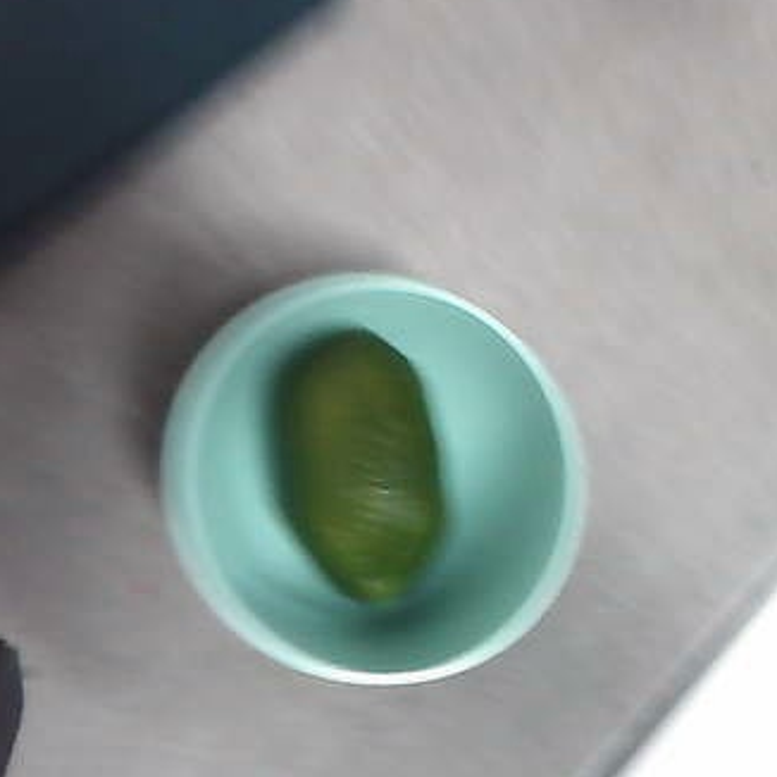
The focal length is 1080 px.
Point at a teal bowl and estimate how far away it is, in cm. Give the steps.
Location: (511, 451)
Endpoints: (374, 275), (374, 682)
Size in the image = 682 - 275 = 407 px
Physical size: about 12.2 cm
Depth = focal length * physical size / size in the image = 1080 * 12.2 / 407 = 32.4 cm
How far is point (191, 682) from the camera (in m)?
0.349
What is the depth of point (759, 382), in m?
0.408
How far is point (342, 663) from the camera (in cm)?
30.9
